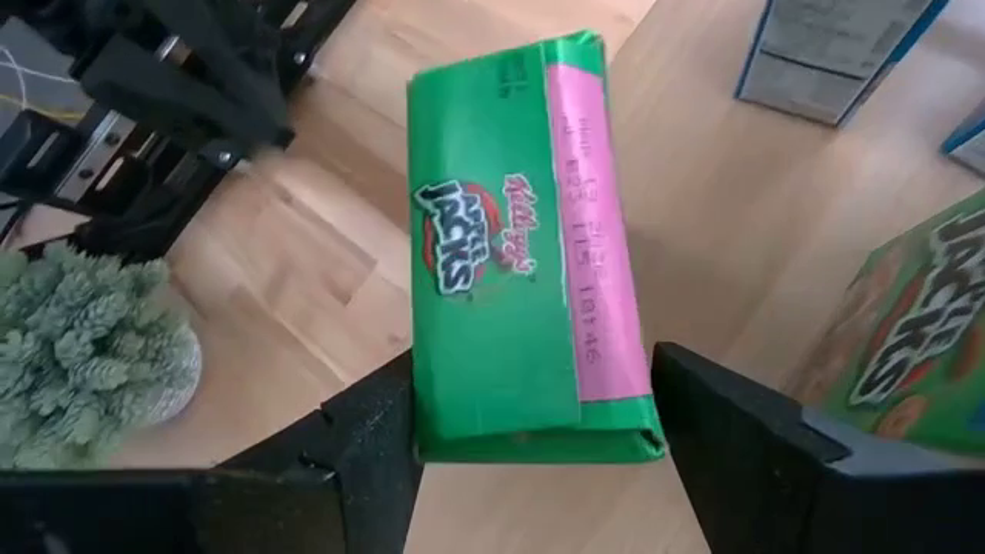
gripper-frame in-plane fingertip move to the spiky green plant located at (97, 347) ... Left: 0.27 m / down: 0.10 m.
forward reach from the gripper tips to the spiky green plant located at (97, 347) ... 0.18 m.
